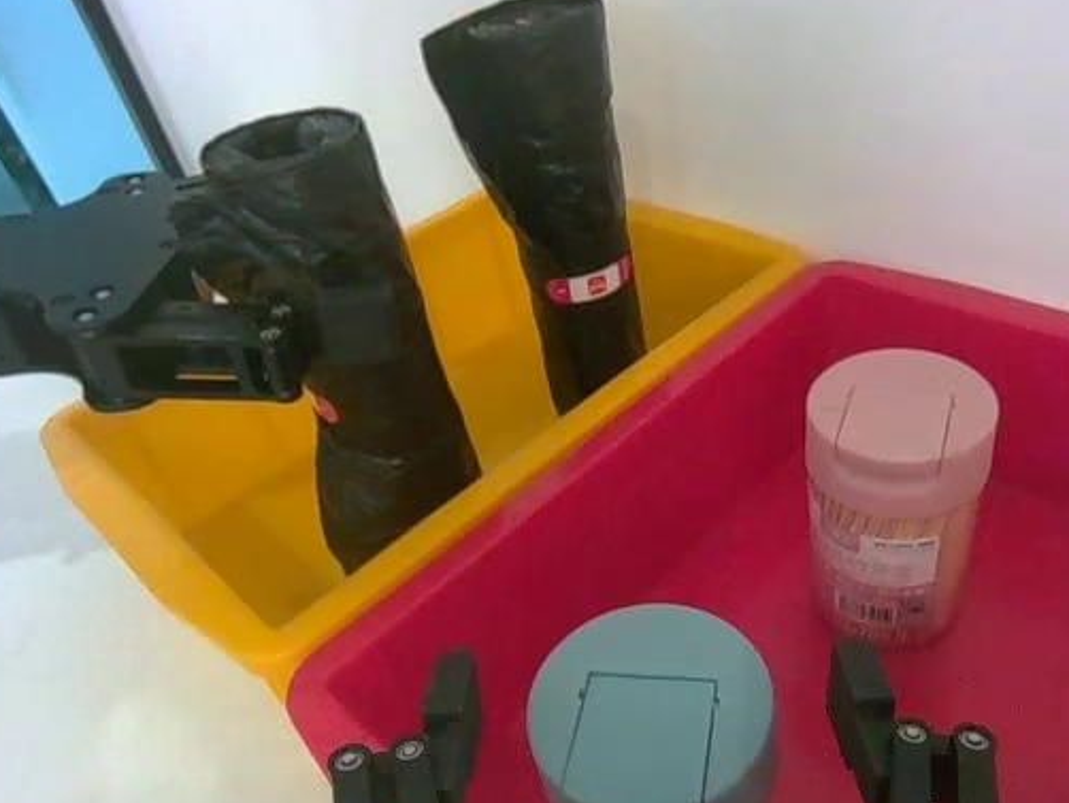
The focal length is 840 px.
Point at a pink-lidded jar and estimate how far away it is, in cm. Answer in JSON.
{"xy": [899, 493], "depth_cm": 21.1}
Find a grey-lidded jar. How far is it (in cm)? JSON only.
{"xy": [652, 765], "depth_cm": 15.7}
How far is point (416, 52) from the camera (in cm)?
41.9
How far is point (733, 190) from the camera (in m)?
0.334
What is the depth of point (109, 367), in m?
0.192
